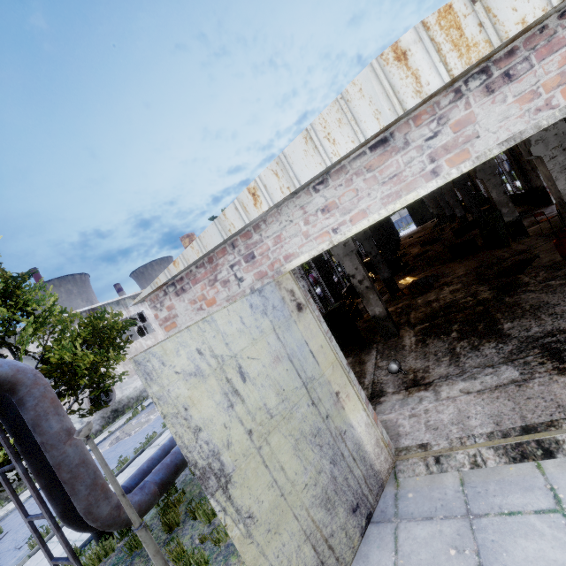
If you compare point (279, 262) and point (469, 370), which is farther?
point (469, 370)

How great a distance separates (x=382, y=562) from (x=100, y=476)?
5.57m

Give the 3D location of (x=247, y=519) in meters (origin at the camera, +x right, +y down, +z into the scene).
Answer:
(-0.40, 2.65, 3.17)

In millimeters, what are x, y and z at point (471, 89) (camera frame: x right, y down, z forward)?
(2322, -2377, 3480)

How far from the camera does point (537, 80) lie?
3248mm

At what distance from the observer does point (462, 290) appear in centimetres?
1086

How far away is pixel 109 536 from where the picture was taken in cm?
746

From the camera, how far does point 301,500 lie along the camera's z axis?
3641 millimetres

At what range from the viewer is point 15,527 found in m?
12.4

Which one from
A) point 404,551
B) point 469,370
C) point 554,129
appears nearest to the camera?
point 404,551

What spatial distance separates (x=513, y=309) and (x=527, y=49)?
259 inches

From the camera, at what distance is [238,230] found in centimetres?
489

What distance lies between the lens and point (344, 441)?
14.4ft

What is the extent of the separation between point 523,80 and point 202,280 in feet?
18.2

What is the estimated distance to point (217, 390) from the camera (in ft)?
11.3

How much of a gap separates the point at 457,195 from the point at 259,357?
141 ft

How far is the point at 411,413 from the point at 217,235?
535cm

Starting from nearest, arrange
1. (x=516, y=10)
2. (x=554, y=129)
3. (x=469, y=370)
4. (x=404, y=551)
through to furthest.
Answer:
1. (x=516, y=10)
2. (x=404, y=551)
3. (x=469, y=370)
4. (x=554, y=129)

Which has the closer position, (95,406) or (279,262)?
(279,262)

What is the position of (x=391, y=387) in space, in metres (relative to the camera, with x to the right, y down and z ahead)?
(2.77, 2.68, 7.23)

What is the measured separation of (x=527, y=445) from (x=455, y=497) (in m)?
1.30

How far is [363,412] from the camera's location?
16.0 ft
